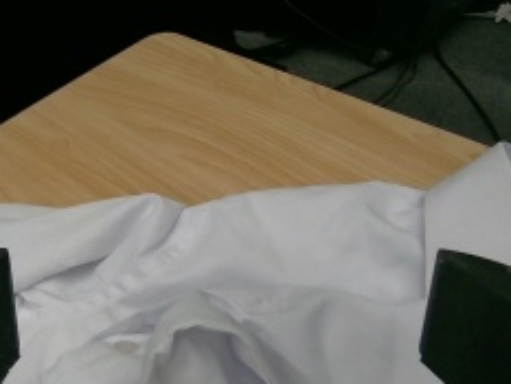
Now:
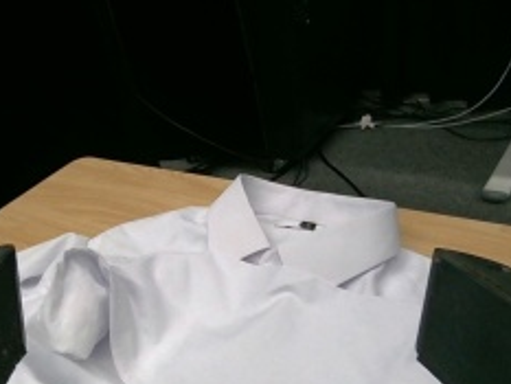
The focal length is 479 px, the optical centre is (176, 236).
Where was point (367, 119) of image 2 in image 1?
[506, 9]
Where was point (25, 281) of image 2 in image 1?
[66, 272]
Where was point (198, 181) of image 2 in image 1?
[363, 113]
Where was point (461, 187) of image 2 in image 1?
out of view
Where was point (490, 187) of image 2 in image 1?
out of view
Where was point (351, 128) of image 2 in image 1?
[482, 18]
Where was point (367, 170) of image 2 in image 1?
[494, 80]
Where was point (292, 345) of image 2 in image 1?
out of view
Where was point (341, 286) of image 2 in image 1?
out of view
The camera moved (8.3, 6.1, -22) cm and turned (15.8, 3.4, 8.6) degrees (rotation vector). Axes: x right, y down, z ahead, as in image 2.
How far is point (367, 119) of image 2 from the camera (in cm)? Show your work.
In image 1: (506, 9)
Lens distortion: small
With the camera's turn undone = (506, 9) rotated by (-15.8, -3.4, -8.6) degrees = (415, 122)
Shift in x = 415 - 367 = 48 px
Pixels from centre = 415 - 176 = 239 px
Depth = (focal length * move right - pixels from centre * move ahead) / shift = (479 * 8.3 - 239 * (-22)) / 48 = (3975.7 - (-5258)) / 48 = 9233.7 / 48 = 192.4 cm
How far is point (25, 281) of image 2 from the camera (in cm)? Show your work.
In image 1: (66, 272)
Lens distortion: small
With the camera's turn undone = (66, 272) rotated by (-15.8, -3.4, -8.6) degrees = (45, 433)
Shift in y = 433 - 281 = 152 px
Pixels from centre = 433 - 236 = 197 px
Depth = (focal length * move down - pixels from centre * move ahead) / shift = (479 * 6.1 - 197 * (-22)) / 152 = (2921.9 - (-4334)) / 152 = 7255.9 / 152 = 47.7 cm
